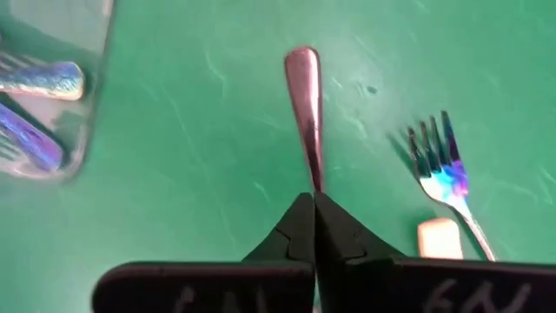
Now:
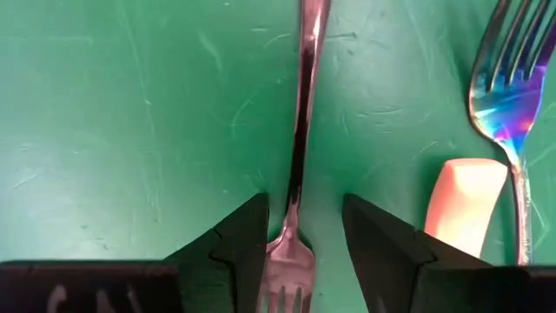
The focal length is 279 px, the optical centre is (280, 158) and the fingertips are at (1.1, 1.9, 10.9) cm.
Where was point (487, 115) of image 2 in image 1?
[434, 189]
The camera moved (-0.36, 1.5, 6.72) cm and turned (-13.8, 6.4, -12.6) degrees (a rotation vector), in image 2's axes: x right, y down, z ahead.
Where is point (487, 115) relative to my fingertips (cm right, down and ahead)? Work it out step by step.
Same point in image 1: (434, 189)
Lens distortion: small
With the camera's turn undone = (434, 189) rotated by (13.8, -6.4, 12.6) degrees = (392, 150)
Shift in x = 392 − 487 = -95 px
Pixels from centre = 392 − 280 = 112 px
Depth = (focal length × move right − pixels from centre × move ahead) ÷ shift = (279 × (-0.36) − 112 × 6.72) ÷ (-95) = (-100.44 − 752.64) ÷ (-95) = -853.08 ÷ (-95) = 9.0 cm
Right of the camera = (x − centre x) × depth ÷ focal length = (487 − 280) × 9.0 ÷ 279 = 6.7 cm
Down from the camera = (y − centre y) × depth ÷ focal length = (115 − 158) × 9.0 ÷ 279 = -1.4 cm
From the fingertips = (right, down, depth) − fingertips = (6.7, -1.4, 9.0) − (1.1, 1.9, 10.9) = (5.6, -3.3, -1.9) cm
Between the fingers? no
